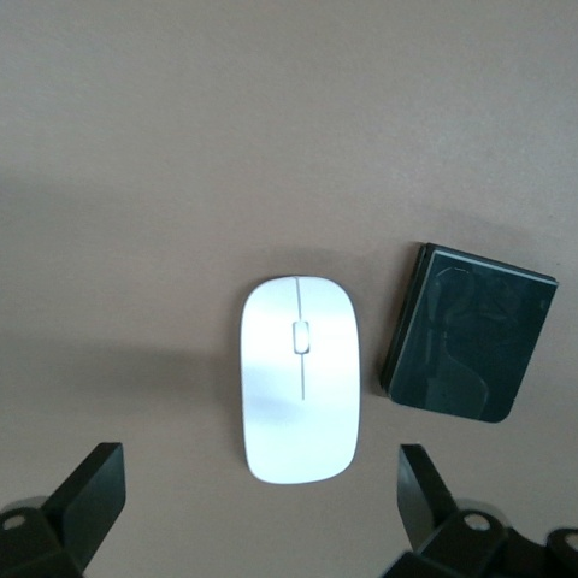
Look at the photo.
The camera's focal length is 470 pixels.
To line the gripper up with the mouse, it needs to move 15 millimetres right.
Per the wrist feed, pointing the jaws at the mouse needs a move up.
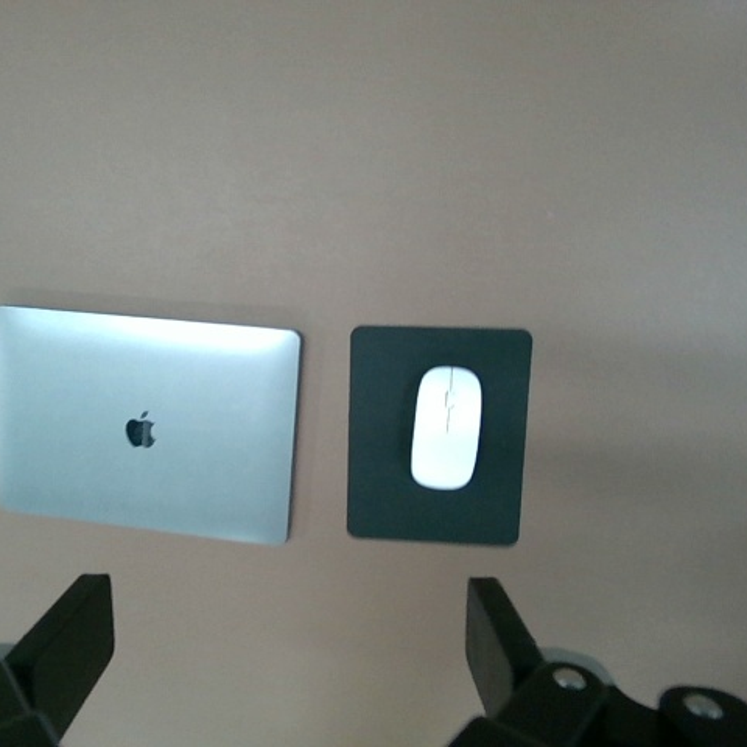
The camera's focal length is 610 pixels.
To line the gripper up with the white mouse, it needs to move 119 millimetres right.
